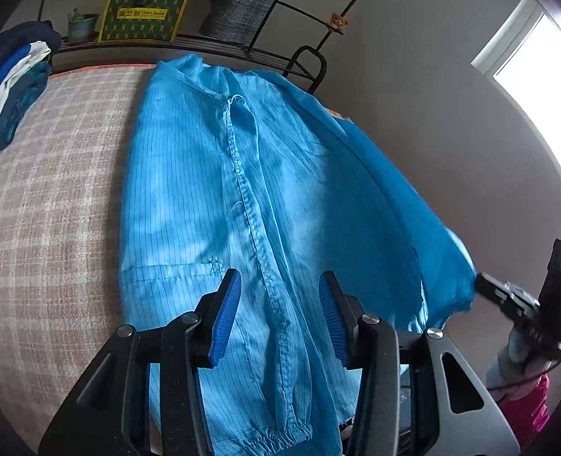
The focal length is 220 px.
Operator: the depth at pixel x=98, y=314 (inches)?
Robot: 5.4
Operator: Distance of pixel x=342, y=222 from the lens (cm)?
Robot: 33.5
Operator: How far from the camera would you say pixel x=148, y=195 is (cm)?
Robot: 19.6
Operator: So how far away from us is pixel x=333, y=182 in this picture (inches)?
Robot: 15.0
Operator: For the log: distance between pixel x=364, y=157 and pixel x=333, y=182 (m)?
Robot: 0.097
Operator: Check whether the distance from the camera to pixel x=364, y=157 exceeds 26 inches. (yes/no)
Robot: no
